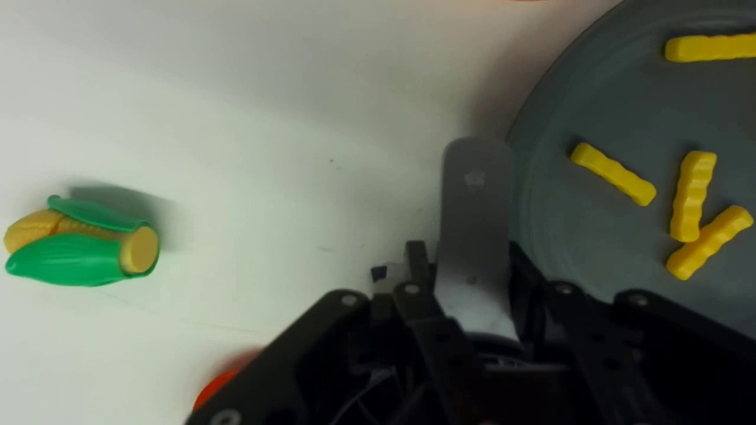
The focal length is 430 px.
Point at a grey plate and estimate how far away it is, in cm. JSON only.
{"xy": [652, 108], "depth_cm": 24.5}
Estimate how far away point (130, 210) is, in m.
0.26
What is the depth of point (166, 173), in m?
0.25
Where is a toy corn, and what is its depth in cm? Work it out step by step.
Position in the image: (77, 245)
Opposite edges: (74, 285), (89, 202)
Apparent size = √((89 − 74)² + (285 − 202)²) = 84 px
True size ≈ 4.5 cm
Depth = focal length × true size / apparent size = 430 × 4.5 / 84 = 23.0 cm
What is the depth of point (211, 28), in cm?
23.2
